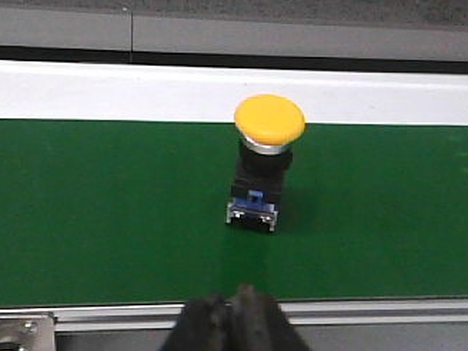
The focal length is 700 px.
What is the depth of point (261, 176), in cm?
38.3
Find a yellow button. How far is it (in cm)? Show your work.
Position in the image: (270, 120)
Edges: (236, 119), (304, 119)
Size in pixels = 304 - 236 = 68 px
Real size ~ 3.6 cm
Depth = focal length * real size / size in pixels = 700 * 3.6 / 68 = 37.1 cm
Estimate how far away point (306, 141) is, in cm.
47.2
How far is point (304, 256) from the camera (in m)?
0.402
